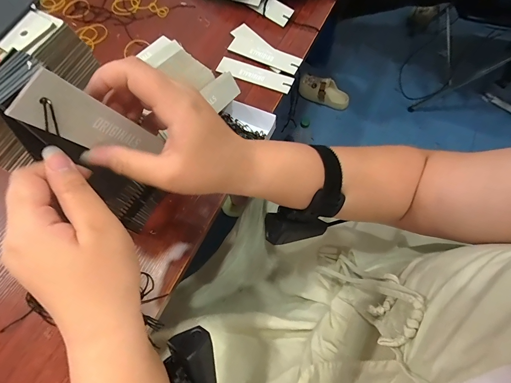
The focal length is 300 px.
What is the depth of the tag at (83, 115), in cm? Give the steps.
Opposite edges: (23, 86), (159, 153)
Actual size ≈ 10.4 cm
Size in the image = √((159 - 23)² + (153 - 86)²) = 152 px
Distance from the camera = focal length × actual size / size in the image = 300 × 10.4 / 152 = 20.5 cm
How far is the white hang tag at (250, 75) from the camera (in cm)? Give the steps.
Opposite edges: (219, 63), (291, 86)
Actual size ≈ 12.4 cm
Size in the image = √((291 - 219)² + (86 - 63)²) = 76 px
Distance from the camera = focal length × actual size / size in the image = 300 × 12.4 / 76 = 48.9 cm
